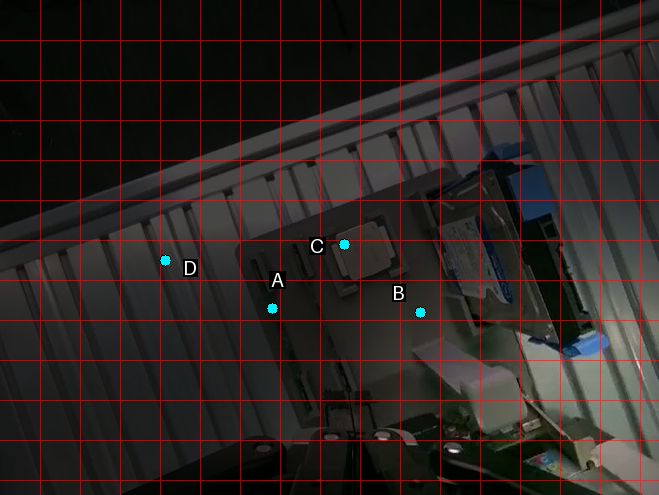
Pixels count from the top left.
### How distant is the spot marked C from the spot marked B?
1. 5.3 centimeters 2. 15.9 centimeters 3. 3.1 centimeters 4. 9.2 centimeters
4

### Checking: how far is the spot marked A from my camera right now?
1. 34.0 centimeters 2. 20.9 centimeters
1

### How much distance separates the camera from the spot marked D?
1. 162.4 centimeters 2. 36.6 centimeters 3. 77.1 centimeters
2

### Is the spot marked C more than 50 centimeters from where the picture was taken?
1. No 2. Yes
1

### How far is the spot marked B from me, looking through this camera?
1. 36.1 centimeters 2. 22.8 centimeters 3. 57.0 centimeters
1

